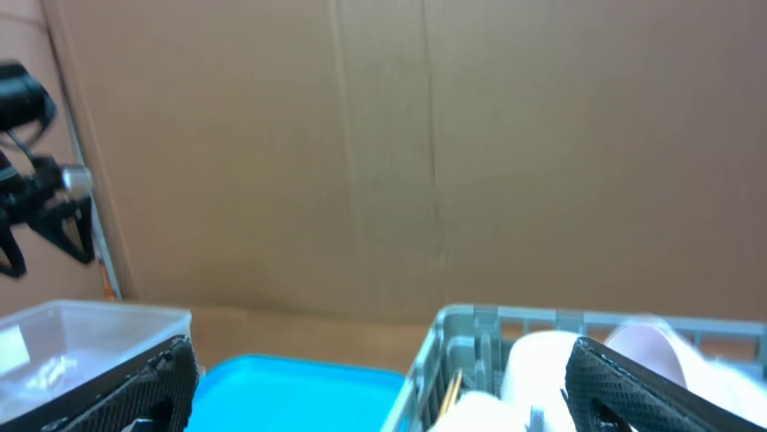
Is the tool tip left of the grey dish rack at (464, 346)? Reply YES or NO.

YES

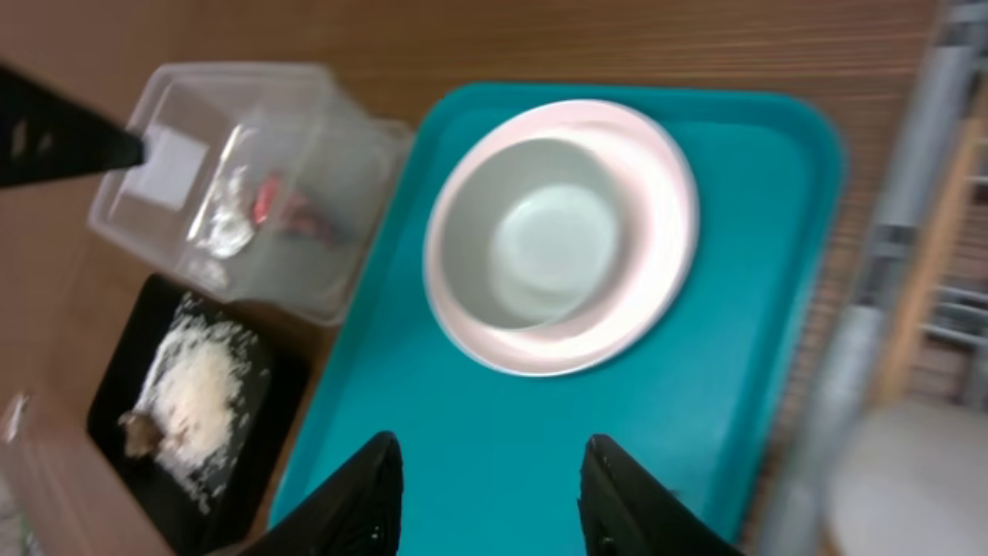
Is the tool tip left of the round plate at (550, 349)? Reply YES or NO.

YES

